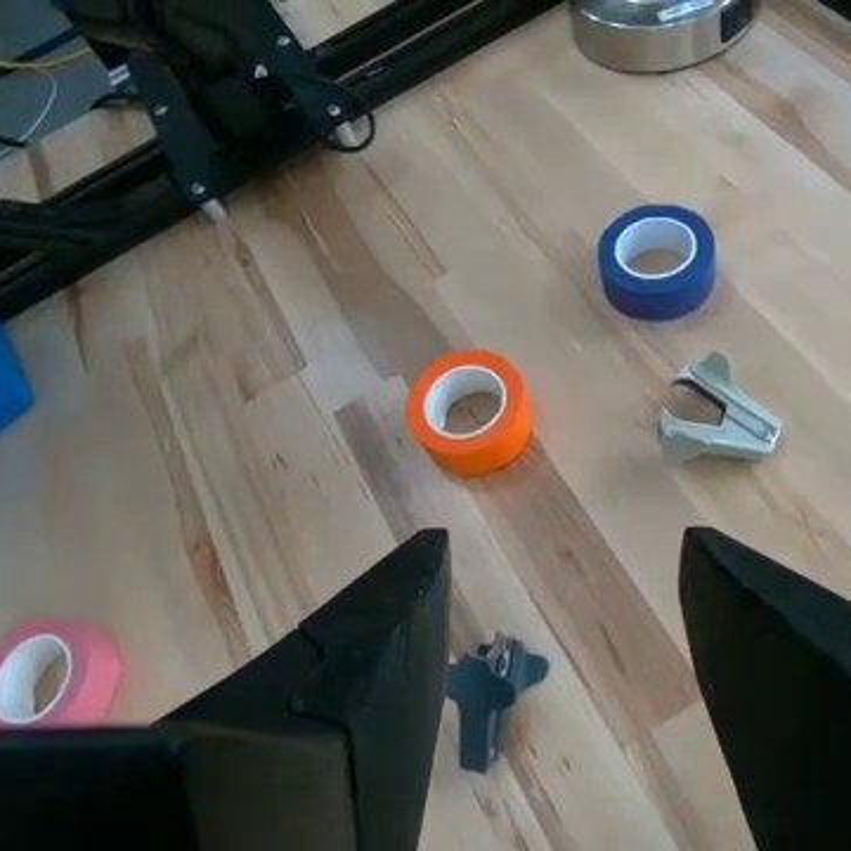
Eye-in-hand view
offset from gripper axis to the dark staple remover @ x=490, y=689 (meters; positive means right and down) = [-0.017, 0.151]
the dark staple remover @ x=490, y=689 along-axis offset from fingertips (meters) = 0.155
